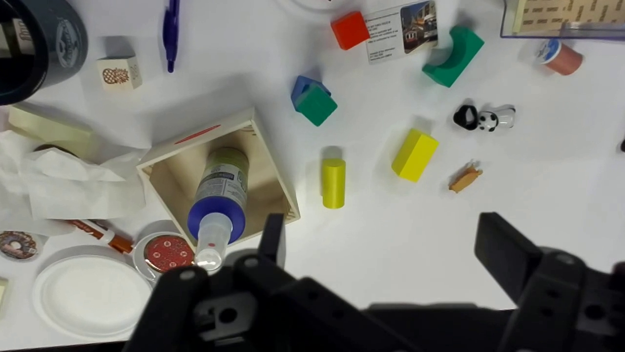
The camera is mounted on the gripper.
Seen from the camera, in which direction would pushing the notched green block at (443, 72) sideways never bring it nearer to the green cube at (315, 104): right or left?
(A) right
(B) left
(A)
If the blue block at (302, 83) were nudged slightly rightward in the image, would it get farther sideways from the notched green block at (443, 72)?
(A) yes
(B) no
(B)
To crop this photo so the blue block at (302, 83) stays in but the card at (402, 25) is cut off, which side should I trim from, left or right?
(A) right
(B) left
(A)
